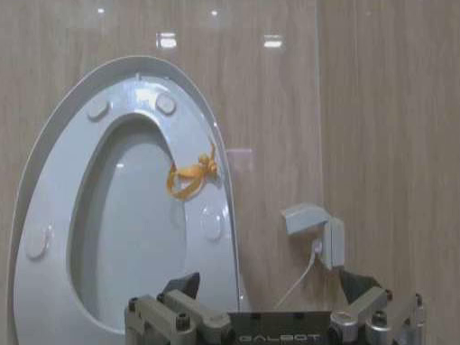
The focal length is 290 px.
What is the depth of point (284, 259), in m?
0.854
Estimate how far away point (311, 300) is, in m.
0.834
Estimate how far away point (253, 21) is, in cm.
86.2
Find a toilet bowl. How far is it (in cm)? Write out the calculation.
Location: (101, 237)
Endpoints: (12, 233), (233, 226)
Size in pixels = √((233 − 12)² + (233 − 226)²) = 221 px
True size ≈ 38.8 cm
Distance from the camera = focal length × true size ÷ size in pixels = 290 × 38.8 ÷ 221 = 50.9 cm
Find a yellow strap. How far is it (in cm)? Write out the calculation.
Location: (196, 172)
Endpoints: (166, 189), (214, 162)
Size in pixels = √((214 − 166)² + (189 − 162)²) = 55 px
True size ≈ 9.6 cm
Distance from the camera = focal length × true size ÷ size in pixels = 290 × 9.6 ÷ 55 = 50.6 cm
